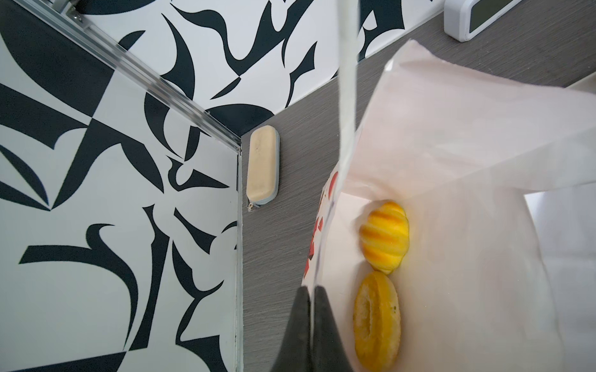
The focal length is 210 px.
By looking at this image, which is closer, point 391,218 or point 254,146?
point 391,218

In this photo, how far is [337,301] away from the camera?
25.2cm

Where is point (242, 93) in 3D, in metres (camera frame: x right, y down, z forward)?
(-0.145, -0.231, 0.566)

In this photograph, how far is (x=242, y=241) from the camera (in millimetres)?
492

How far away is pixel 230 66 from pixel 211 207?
32.1 centimetres

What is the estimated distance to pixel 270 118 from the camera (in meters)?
0.596

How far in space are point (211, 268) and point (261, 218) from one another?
14.8 centimetres

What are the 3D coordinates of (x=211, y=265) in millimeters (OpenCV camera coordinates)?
(-189, 164, 491)

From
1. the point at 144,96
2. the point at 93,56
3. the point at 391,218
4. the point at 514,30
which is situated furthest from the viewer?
the point at 144,96

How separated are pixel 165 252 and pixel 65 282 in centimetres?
13.0

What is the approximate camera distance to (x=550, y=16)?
1.007ft

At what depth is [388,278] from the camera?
25.2 cm

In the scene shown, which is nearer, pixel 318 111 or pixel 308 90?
pixel 318 111

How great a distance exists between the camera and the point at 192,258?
457mm

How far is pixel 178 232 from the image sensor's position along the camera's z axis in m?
0.453

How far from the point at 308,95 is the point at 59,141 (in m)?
0.465

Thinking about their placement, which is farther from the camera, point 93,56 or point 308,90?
point 308,90

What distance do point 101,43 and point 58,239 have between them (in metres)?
0.340

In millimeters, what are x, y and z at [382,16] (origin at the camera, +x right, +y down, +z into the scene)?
(186, -349, 446)

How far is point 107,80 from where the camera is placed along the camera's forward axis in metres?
0.430

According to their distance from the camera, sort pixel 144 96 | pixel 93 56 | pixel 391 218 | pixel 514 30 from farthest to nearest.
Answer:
pixel 144 96, pixel 93 56, pixel 514 30, pixel 391 218

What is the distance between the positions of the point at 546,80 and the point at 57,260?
712mm

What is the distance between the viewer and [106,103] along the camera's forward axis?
0.415m
